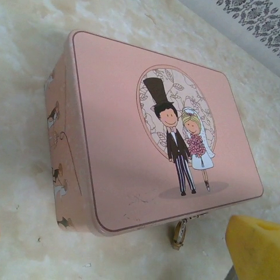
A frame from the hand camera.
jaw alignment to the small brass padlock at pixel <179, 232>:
3.3 inches to the right and 5.9 inches down.
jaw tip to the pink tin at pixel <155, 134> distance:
5.3 inches.
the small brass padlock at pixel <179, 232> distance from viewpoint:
11.0 inches.
